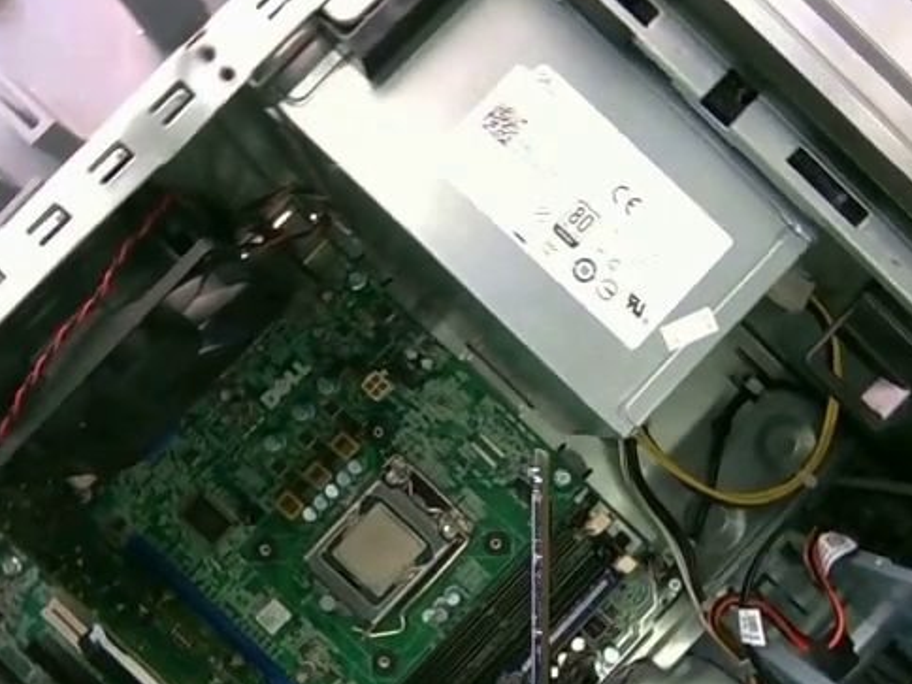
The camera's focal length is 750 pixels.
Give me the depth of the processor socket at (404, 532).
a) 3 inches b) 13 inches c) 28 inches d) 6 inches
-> b
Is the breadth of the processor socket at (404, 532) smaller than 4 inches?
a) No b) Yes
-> b
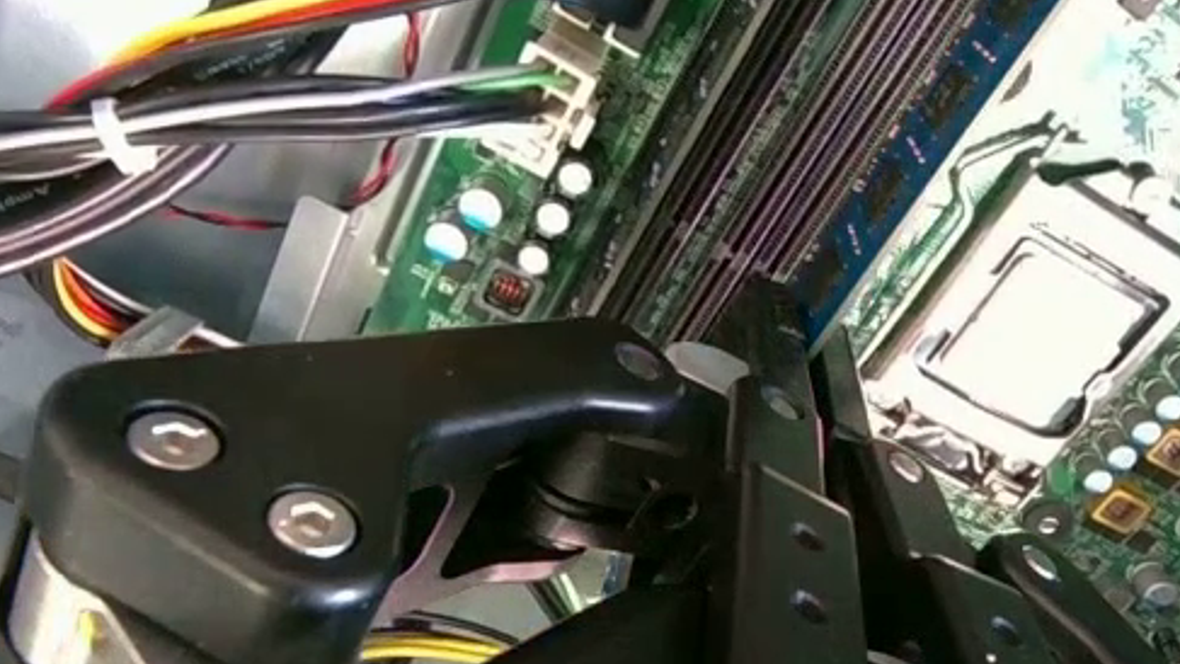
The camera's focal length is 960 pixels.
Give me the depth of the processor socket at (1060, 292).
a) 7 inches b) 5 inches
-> a
